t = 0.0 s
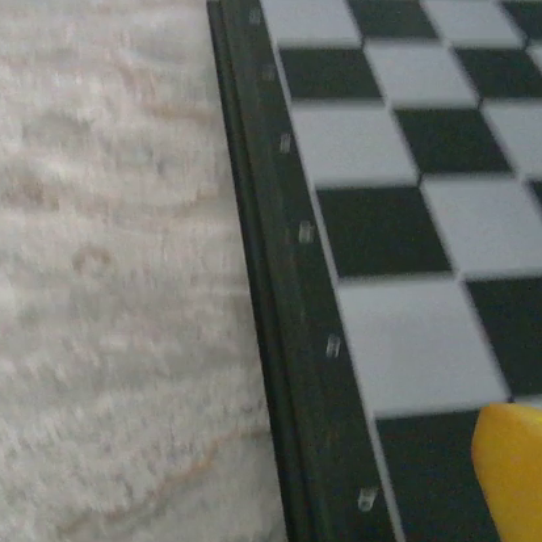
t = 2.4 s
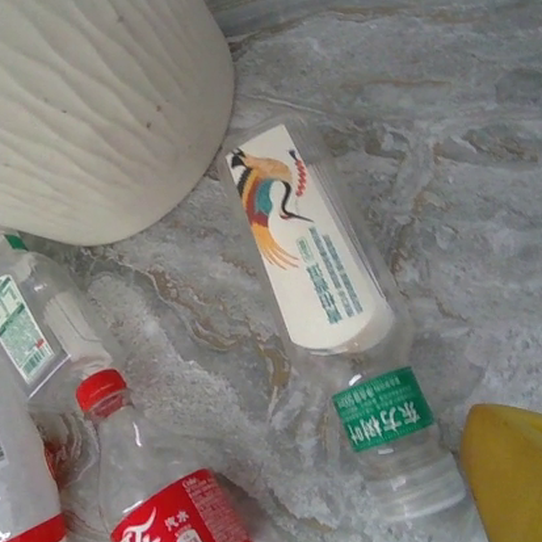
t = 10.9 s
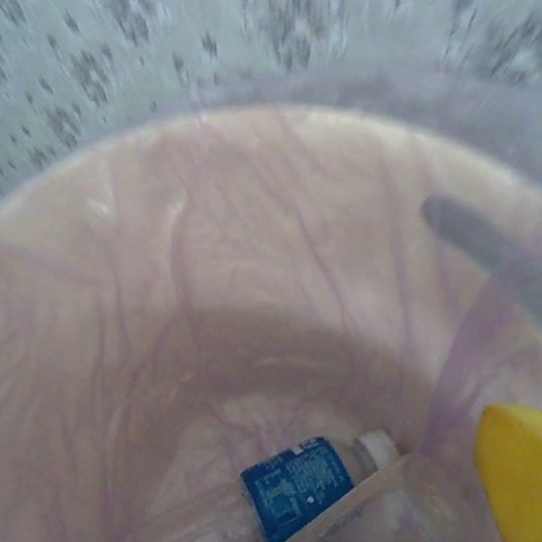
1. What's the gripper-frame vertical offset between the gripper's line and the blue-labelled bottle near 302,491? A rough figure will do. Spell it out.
Twenty-four centimetres down
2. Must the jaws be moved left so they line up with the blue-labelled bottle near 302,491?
No
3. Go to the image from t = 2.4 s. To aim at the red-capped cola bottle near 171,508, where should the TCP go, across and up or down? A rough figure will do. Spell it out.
Two centimetres to the left / fifteen centimetres down
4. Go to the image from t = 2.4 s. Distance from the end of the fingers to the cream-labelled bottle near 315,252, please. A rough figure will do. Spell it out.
Sixteen centimetres
